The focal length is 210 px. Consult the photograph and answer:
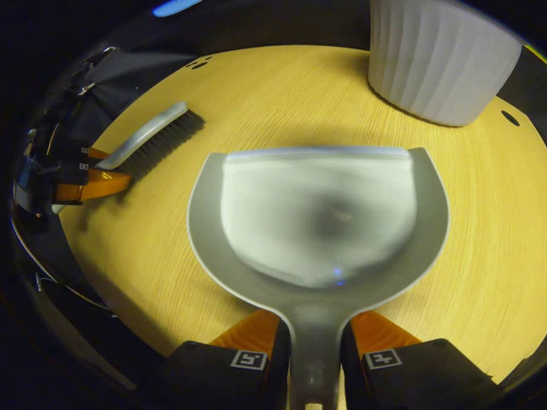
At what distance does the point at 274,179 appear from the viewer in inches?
7.39

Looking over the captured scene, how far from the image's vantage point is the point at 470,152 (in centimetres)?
16.5

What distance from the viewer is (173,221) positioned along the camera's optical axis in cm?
21.5

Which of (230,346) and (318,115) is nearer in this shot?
(230,346)

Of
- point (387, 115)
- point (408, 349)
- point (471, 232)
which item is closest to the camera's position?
point (408, 349)

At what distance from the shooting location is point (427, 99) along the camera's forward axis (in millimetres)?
165

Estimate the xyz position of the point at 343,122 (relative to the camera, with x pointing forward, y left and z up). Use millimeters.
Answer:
(225, -82, 120)

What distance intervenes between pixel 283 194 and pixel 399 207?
0.104 metres

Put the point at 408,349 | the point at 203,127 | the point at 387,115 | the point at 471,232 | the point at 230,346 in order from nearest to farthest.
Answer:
the point at 408,349, the point at 230,346, the point at 471,232, the point at 387,115, the point at 203,127

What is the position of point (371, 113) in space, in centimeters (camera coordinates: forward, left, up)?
(22.3, -12.4, 14.3)

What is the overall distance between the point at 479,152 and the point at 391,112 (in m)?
0.145

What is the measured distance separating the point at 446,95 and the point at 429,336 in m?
0.300

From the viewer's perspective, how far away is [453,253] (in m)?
0.130

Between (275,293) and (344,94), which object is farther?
(344,94)

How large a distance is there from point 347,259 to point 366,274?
0.021 metres

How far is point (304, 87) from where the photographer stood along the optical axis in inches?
10.88

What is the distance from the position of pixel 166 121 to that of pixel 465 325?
436 mm

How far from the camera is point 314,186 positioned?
0.177m

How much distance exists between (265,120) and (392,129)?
6.49 inches

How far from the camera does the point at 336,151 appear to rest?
0.554 ft

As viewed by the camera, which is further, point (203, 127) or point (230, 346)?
point (203, 127)

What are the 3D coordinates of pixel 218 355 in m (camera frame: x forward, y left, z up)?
(0.065, 0.030, -0.074)

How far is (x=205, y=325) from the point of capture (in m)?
0.157
